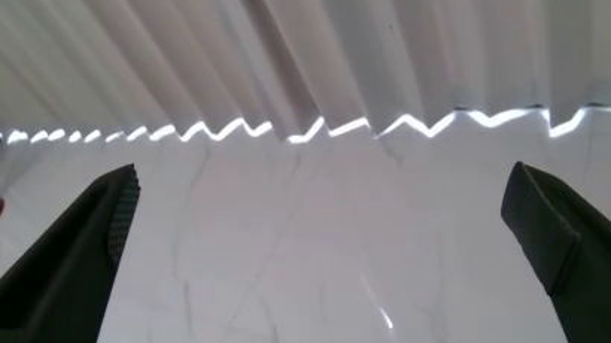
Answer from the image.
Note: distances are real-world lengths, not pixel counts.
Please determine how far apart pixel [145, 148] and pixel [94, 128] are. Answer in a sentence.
That's roughly 1.4 feet.
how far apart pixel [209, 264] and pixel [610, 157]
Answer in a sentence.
The distance is about 3.7 feet.
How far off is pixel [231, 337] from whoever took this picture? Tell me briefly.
Roughly 4.2 feet.
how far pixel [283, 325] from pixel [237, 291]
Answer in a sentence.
They're about 0.6 feet apart.
